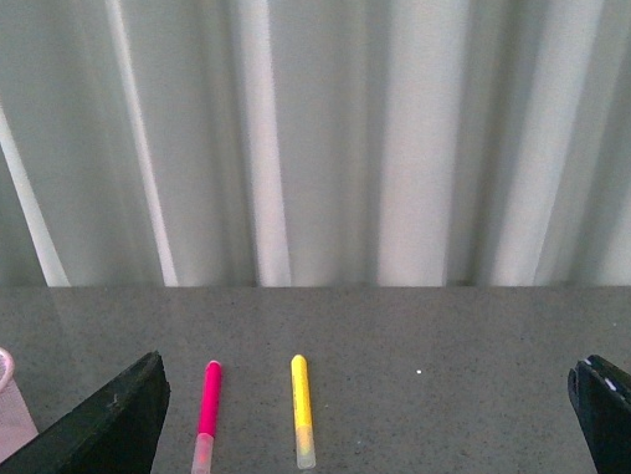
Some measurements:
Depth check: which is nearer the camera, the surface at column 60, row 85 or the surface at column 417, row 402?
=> surface at column 417, row 402
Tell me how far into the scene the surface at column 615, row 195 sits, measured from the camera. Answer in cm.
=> 63.5
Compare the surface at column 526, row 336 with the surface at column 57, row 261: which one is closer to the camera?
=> surface at column 526, row 336
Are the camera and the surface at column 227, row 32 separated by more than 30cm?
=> Yes.
